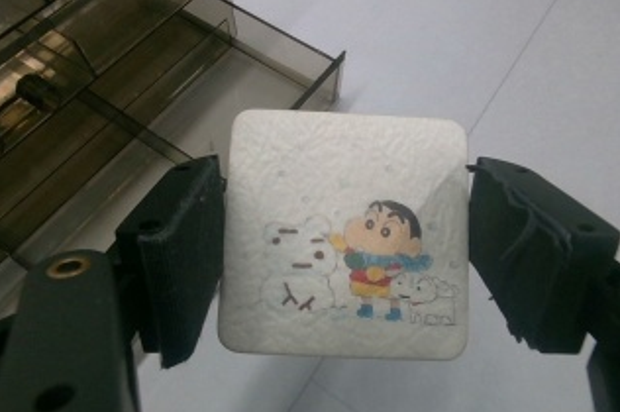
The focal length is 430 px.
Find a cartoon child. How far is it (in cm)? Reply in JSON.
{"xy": [379, 242], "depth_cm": 9.0}
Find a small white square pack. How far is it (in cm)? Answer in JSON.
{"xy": [344, 277], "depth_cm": 8.9}
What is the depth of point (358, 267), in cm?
9.0
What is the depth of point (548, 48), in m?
0.23
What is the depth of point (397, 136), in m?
0.09
